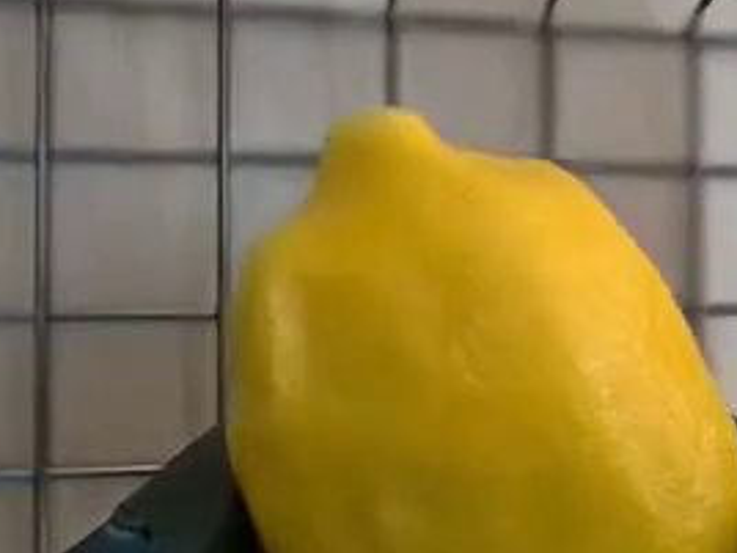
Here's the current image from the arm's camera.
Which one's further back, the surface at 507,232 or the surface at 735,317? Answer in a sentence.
The more distant is the surface at 735,317.
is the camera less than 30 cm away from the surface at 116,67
Yes
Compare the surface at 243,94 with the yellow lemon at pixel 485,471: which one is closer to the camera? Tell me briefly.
The yellow lemon at pixel 485,471, I think.
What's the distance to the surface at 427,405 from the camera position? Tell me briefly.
Somewhere near 7.6 cm.
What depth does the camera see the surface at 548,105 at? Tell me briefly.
14.4 cm or so.
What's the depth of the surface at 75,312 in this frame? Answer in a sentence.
It's about 13.0 cm away.
